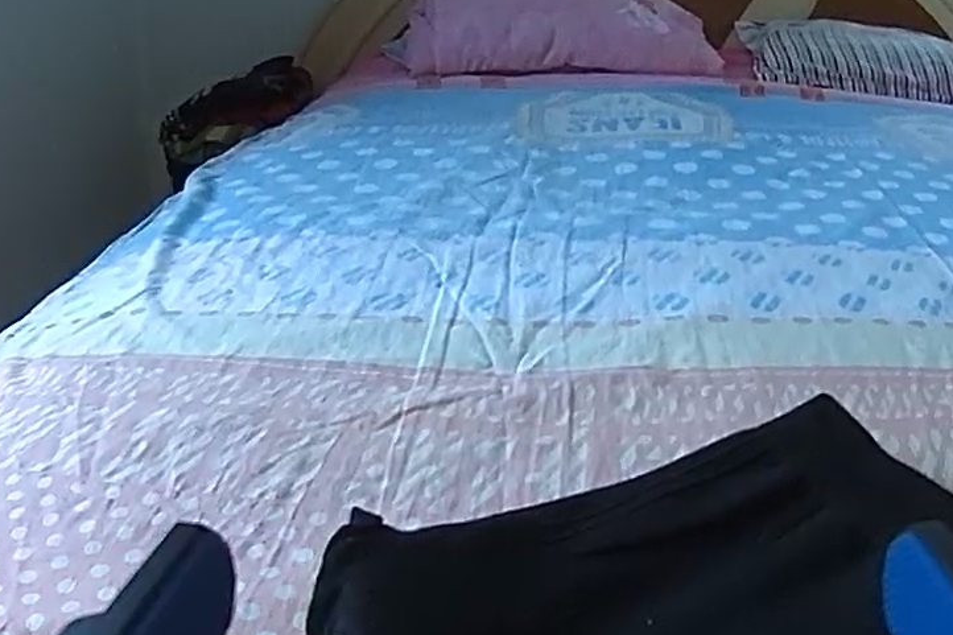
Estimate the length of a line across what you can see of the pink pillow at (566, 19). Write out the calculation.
Actual span ≈ 56.7 cm
Endpoints: (412, 18), (697, 20)
Apparent span = √((697 − 412)² + (20 − 18)²) = 285 px
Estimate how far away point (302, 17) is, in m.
1.891
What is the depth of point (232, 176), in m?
0.944
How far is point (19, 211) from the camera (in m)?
1.400
